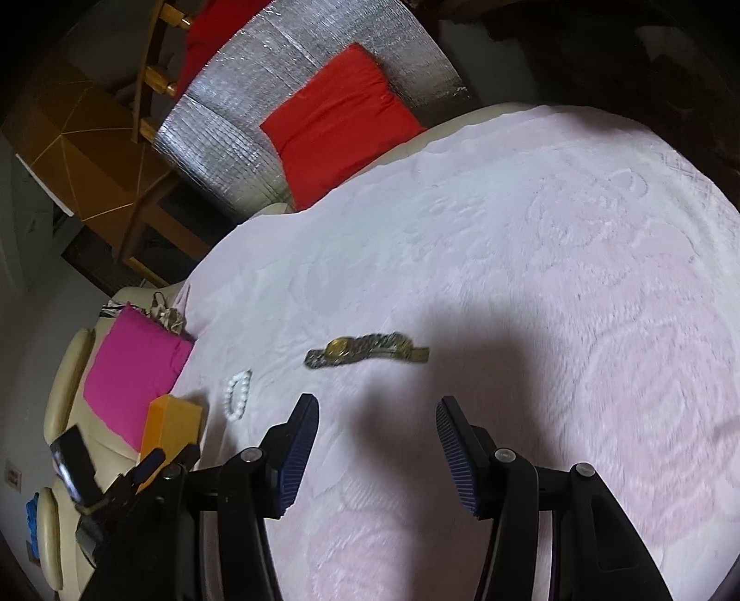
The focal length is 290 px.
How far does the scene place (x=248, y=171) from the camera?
0.876 metres

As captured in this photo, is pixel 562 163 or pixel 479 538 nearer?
pixel 479 538

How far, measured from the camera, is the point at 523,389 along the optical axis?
142 millimetres

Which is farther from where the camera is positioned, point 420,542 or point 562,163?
point 562,163

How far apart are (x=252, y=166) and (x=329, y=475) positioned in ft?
3.451

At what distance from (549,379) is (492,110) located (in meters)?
0.525

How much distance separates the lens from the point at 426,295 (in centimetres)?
22.3

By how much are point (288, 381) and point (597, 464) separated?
0.261 m

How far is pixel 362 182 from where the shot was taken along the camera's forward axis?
0.448 metres

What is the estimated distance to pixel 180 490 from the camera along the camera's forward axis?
5.5 cm

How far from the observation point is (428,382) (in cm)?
18.4

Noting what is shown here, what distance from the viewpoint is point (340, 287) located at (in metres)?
0.301

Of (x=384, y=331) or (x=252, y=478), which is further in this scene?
(x=384, y=331)

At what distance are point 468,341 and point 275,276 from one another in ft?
1.217

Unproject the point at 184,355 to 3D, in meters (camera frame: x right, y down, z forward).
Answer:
(-0.517, 0.080, 0.650)

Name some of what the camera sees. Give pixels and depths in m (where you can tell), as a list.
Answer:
- watch [367, 351]: 0.226 m
- white bracelet [237, 394]
- orange box [171, 427]: 0.321 m

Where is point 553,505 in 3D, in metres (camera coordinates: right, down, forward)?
(0.053, 0.054, 0.059)

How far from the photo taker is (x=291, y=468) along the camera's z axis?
0.079 metres
